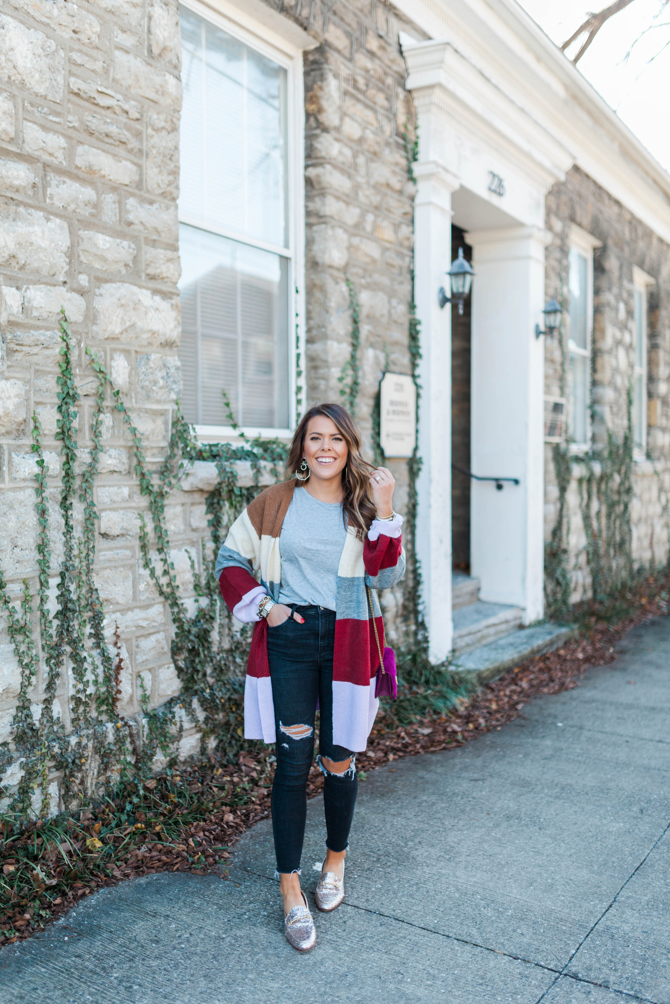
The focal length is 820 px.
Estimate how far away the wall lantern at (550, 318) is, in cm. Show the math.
Endpoints: (555, 299), (537, 338)
Actual size ≈ 35.5 cm
Size in pixels = √((555 - 537)² + (338 - 299)²) = 43 px
Depth = focal length · actual size / size in pixels = 820 · 35.5 / 43 = 677.0 cm
